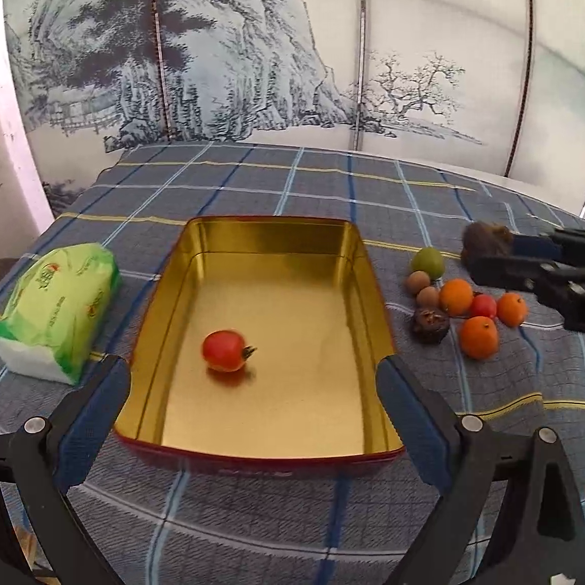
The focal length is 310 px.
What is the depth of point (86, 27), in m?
0.53
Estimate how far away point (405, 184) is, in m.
0.50
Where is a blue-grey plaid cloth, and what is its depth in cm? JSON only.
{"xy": [161, 526], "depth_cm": 14.1}
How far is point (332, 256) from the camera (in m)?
0.34
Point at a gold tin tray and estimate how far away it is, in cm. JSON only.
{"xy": [294, 283], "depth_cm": 31.1}
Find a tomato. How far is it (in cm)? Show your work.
Pixel: (226, 352)
Endpoints: (208, 335), (242, 367)
Apparent size = √((242 - 208)² + (367 - 335)²) = 47 px
Actual size ≈ 3.5 cm
Distance from the camera = focal length × actual size / apparent size = 310 × 3.5 / 47 = 23.1 cm
